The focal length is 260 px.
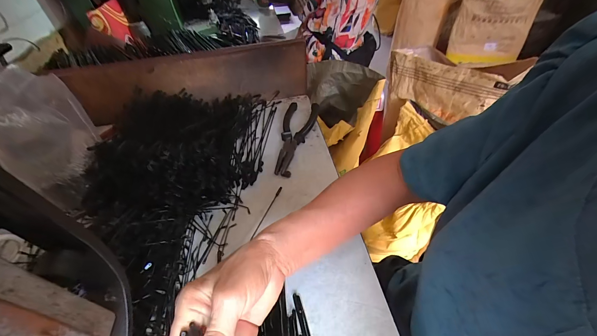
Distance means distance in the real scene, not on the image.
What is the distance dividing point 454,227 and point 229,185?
292mm

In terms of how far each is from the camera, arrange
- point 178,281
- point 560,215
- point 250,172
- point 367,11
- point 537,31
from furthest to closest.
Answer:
point 537,31
point 367,11
point 250,172
point 178,281
point 560,215

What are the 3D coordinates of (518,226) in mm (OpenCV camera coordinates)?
(150, 40, 176)

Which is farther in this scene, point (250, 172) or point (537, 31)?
point (537, 31)

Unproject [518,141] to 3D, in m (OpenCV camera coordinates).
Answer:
(0.164, -0.020, 0.193)

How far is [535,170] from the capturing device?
6.87 inches

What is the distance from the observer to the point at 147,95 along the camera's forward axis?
1.634 ft

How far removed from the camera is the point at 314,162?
42.3 cm

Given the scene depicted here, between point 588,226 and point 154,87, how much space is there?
0.586 m

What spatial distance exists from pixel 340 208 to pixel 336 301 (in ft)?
0.334

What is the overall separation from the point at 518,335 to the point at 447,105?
2.610 feet

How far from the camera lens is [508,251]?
0.178 meters

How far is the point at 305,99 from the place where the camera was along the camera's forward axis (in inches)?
21.73

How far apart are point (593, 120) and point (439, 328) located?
7.24 inches

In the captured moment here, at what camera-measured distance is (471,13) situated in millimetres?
1331

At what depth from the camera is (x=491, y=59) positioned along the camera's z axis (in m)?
1.408

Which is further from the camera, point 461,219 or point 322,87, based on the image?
point 322,87

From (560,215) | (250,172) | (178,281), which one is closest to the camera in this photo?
(560,215)

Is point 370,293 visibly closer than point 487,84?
Yes

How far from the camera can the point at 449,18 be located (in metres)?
1.565

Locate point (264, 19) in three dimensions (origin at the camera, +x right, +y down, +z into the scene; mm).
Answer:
(-117, -514, 896)

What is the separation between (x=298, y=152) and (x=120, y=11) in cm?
70.9

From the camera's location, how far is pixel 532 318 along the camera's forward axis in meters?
0.161
